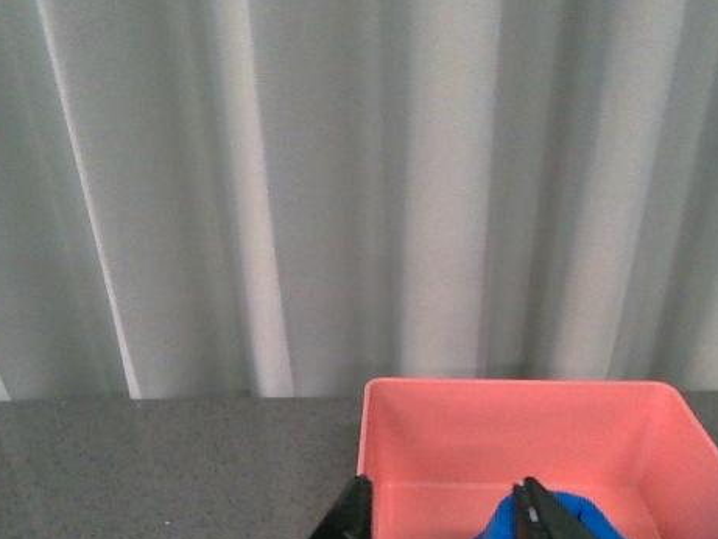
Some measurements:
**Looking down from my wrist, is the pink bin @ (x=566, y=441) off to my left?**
No

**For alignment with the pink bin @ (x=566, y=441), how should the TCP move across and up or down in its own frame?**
147 mm to the right / 253 mm down

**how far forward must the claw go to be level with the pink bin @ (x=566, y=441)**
338 mm

